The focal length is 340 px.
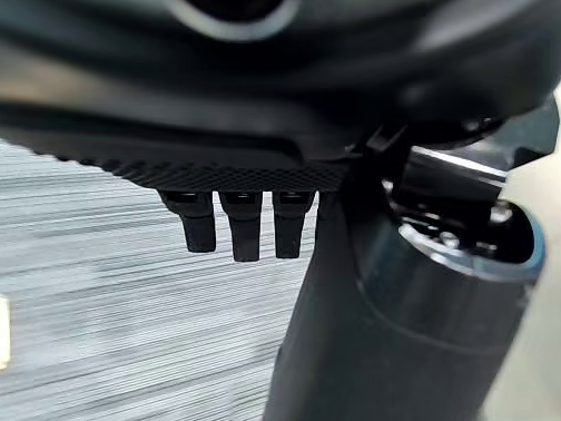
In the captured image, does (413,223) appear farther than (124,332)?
No

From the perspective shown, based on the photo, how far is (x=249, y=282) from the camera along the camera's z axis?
2.031 feet

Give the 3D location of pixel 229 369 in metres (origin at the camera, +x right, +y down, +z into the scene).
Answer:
(-0.085, 0.268, 0.564)

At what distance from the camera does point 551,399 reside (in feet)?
1.407

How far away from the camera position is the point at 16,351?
526 millimetres

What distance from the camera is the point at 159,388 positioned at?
53.9cm

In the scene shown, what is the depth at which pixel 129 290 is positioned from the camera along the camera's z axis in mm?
584

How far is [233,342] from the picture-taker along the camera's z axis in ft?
1.901

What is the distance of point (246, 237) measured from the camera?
163mm

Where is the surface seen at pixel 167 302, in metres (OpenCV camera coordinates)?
(-0.194, 0.159, 0.587)

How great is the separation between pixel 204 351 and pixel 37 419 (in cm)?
24.8

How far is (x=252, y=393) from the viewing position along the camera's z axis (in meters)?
0.556

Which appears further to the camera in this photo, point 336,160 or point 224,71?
point 336,160

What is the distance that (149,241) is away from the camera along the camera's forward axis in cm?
61.8

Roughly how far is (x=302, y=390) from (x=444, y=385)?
0.032 m

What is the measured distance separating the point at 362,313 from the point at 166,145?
48 millimetres

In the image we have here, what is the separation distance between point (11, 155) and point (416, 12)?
77.2 centimetres

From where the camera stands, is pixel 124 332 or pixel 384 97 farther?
pixel 124 332

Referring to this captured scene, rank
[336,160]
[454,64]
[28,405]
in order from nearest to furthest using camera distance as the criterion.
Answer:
[454,64]
[336,160]
[28,405]

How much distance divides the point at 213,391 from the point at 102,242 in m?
0.317

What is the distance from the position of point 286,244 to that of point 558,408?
0.517 m

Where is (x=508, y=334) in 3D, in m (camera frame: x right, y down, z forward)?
(0.043, 0.023, 0.061)

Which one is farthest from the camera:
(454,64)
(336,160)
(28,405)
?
(28,405)
